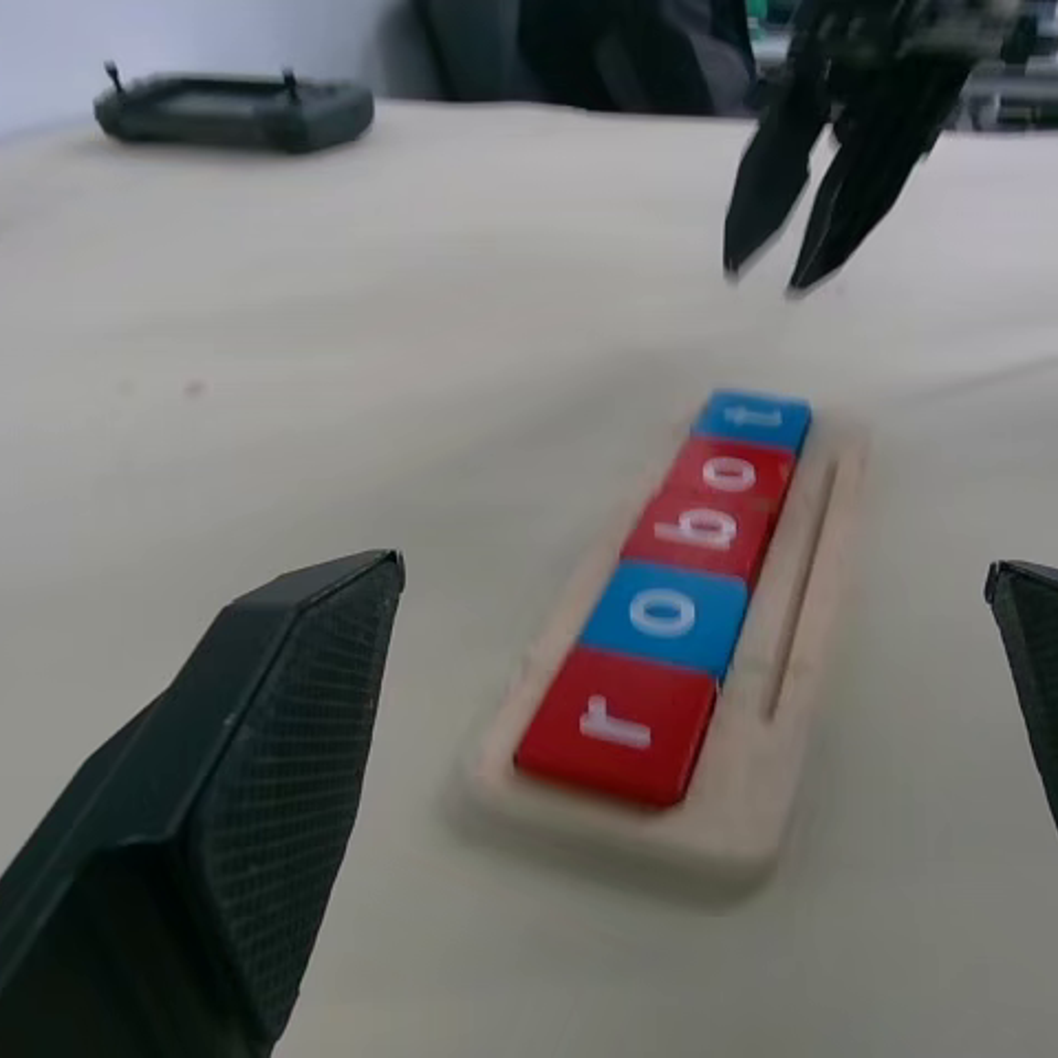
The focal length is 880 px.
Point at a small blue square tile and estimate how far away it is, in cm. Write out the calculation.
Pixel: (668, 616)
Opposite edges: (600, 597), (740, 631)
Apparent span = √((740 - 600)² + (631 - 597)²) = 144 px
Actual span ≈ 2.9 cm
Depth = focal length · actual span / apparent span = 880 · 2.9 / 144 = 17.7 cm
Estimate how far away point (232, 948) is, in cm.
6.0
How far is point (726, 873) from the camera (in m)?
0.137
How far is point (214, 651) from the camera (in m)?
0.068
